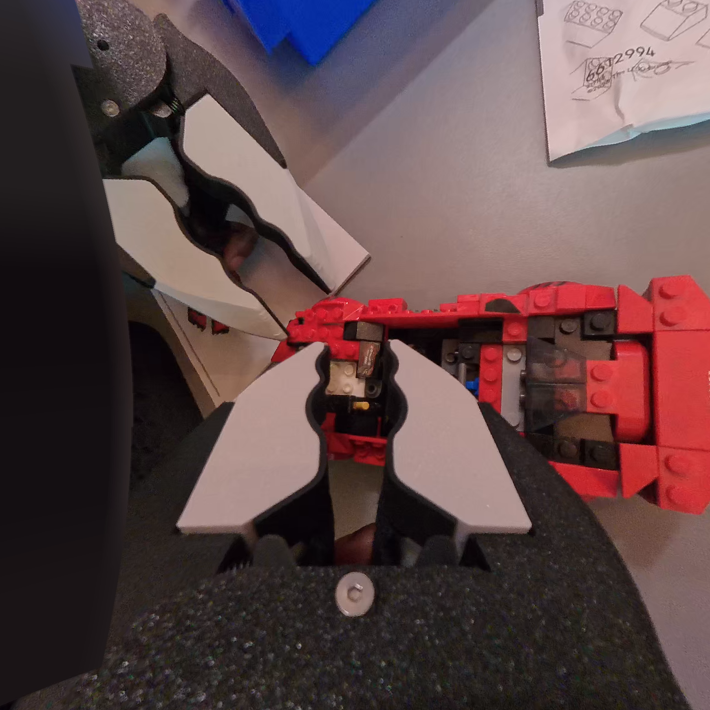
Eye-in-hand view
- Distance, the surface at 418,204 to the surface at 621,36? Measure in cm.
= 9.8
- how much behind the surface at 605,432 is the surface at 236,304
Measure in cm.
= 4.3
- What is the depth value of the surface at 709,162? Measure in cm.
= 12.0
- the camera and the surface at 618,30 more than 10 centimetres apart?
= yes
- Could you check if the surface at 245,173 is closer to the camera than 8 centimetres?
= no
